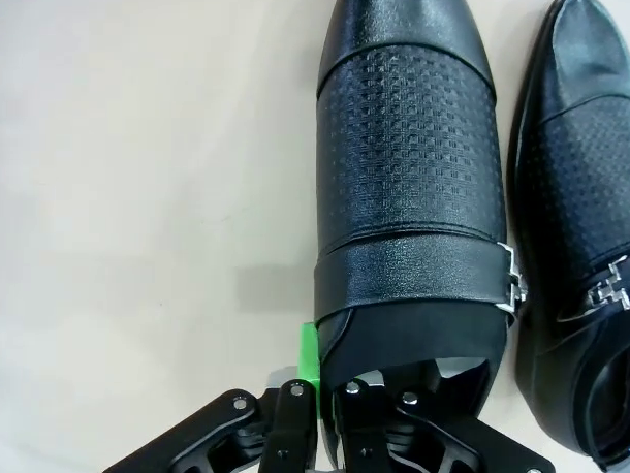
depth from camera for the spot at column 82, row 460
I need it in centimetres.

~24.0 cm

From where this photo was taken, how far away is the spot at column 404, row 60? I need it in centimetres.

~12.7 cm

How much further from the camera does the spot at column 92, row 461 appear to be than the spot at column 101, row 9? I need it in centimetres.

~8.7 cm

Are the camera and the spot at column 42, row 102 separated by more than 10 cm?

yep

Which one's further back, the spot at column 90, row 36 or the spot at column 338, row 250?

the spot at column 90, row 36

